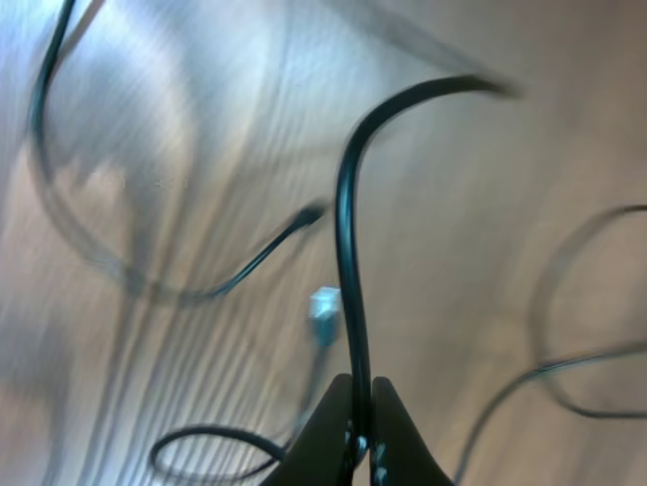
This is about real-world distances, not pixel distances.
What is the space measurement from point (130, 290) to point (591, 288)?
0.938ft

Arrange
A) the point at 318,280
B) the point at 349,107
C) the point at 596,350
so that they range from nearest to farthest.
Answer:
1. the point at 349,107
2. the point at 318,280
3. the point at 596,350

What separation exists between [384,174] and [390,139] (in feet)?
0.063

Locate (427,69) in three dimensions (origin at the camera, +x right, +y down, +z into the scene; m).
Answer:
(0.057, -0.094, 0.232)

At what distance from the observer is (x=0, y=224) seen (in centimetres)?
22.4

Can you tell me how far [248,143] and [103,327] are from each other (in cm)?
12.4

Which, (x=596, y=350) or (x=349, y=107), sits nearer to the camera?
(x=349, y=107)

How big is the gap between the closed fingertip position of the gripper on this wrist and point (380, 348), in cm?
17.9

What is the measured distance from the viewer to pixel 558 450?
31.1 cm

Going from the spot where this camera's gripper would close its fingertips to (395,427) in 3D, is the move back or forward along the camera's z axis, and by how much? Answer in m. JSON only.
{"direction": "back", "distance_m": 0.027}

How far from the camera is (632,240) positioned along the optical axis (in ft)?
0.907

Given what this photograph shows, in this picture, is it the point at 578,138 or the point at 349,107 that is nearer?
the point at 349,107

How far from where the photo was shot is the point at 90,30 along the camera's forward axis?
20.9cm

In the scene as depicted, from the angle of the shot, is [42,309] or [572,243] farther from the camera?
[572,243]

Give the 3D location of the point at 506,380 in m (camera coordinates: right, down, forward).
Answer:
(0.125, 0.094, 0.288)

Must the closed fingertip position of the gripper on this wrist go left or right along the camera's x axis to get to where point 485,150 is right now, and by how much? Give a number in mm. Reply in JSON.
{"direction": "right", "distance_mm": 86}

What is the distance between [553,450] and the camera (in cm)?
31.0

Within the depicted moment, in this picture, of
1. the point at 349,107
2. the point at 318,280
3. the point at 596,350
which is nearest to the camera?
the point at 349,107

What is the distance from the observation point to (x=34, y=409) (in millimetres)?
248

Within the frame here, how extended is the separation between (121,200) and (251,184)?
6.4 centimetres

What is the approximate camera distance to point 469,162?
0.247 meters

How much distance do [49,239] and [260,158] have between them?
111 mm

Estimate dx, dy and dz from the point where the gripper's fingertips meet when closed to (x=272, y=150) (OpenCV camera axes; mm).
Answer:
(-34, -82, 137)

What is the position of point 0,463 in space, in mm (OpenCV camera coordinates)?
(-173, 119, 252)

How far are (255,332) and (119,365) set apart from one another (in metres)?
0.074

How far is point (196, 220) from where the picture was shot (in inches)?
9.25

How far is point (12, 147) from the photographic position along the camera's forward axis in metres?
0.216
